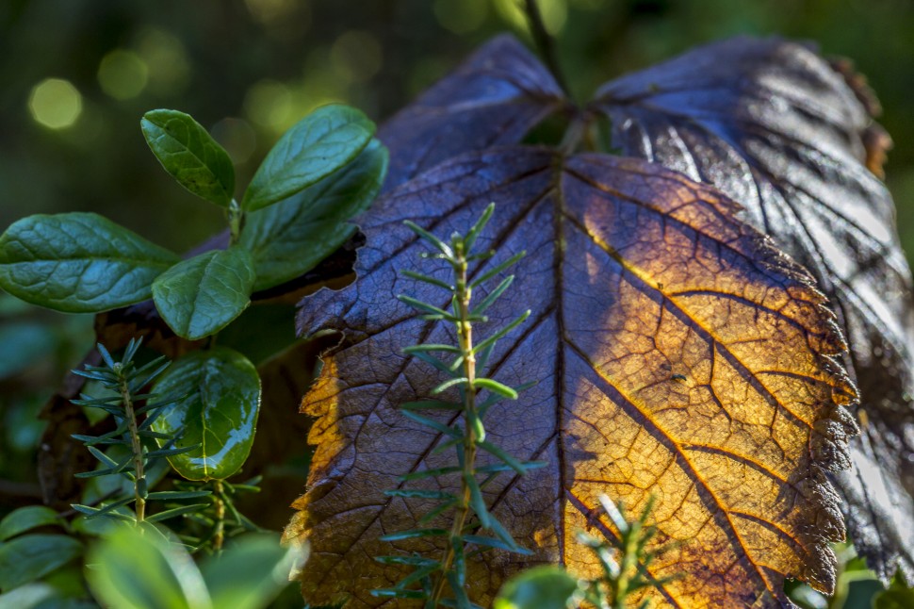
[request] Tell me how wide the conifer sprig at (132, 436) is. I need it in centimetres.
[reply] 1.6 cm.
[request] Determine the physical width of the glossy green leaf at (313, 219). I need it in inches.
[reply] 0.4 in.
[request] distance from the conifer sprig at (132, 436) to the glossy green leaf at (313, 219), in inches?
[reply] 2.0 in.
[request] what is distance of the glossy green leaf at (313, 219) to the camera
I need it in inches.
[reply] 7.8 in.
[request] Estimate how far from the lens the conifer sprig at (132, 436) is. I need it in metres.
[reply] 0.164 m.
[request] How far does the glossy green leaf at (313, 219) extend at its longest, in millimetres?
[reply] 28 mm.
